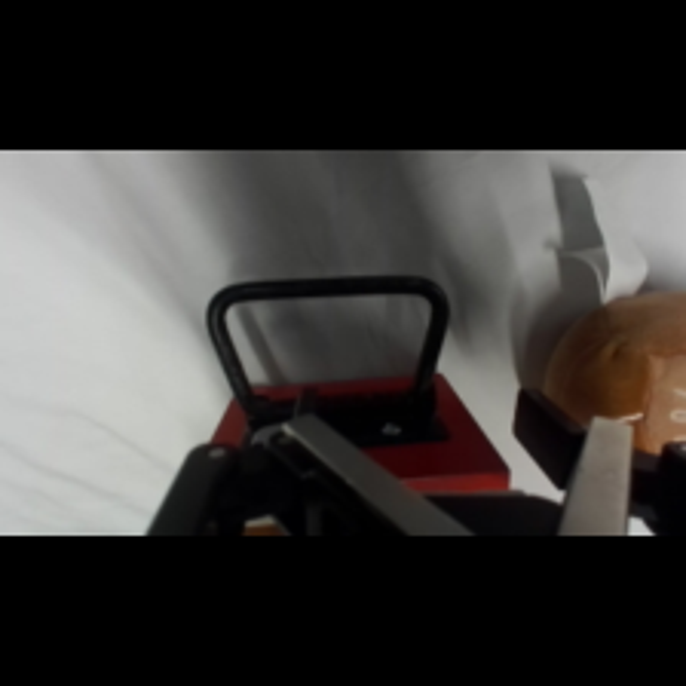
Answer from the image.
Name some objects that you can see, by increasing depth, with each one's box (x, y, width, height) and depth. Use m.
- red box with black handle: [208, 276, 303, 217]; 0.160 m
- white paper piece: [560, 178, 89, 125]; 0.174 m

